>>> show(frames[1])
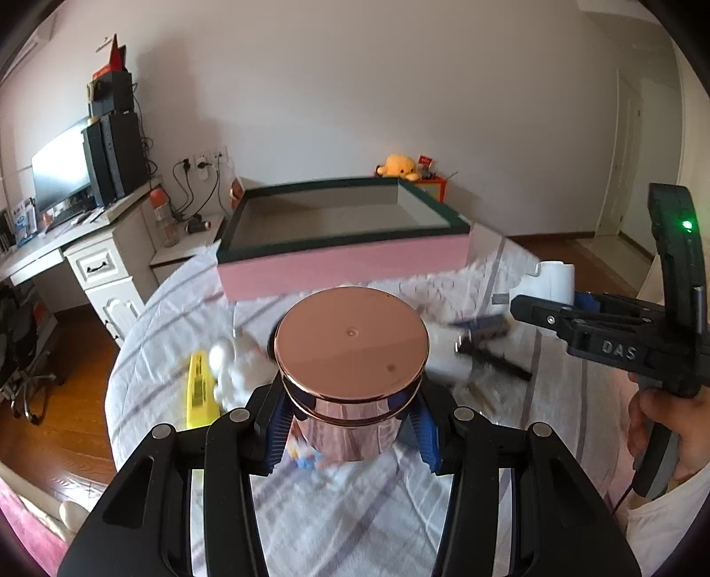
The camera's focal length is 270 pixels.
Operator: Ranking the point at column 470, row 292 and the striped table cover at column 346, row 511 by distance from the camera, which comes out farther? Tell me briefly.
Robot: The point at column 470, row 292.
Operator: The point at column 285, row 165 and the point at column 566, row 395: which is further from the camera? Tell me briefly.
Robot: My answer is the point at column 285, row 165.
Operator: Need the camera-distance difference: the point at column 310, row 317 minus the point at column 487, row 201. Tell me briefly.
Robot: Close to -1499 mm.
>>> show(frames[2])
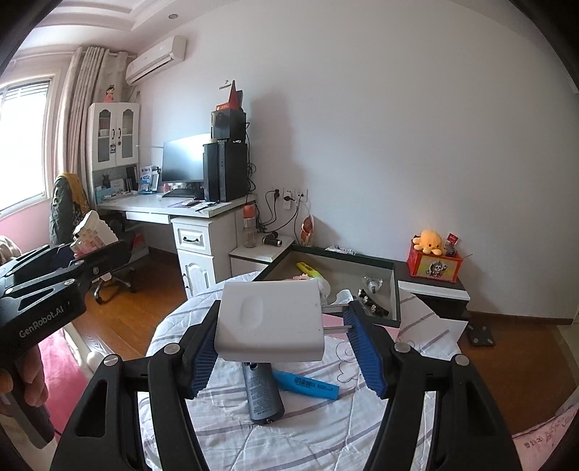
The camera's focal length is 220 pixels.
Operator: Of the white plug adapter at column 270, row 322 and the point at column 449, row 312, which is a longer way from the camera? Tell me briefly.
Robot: My answer is the point at column 449, row 312.
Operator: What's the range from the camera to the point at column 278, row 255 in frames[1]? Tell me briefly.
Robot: Estimated at 257 mm.
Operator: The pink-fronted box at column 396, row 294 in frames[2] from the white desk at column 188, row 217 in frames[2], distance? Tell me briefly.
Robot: Estimated: 1101 mm.
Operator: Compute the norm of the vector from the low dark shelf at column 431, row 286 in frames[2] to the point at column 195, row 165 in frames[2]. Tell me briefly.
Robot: 1736 mm or so.
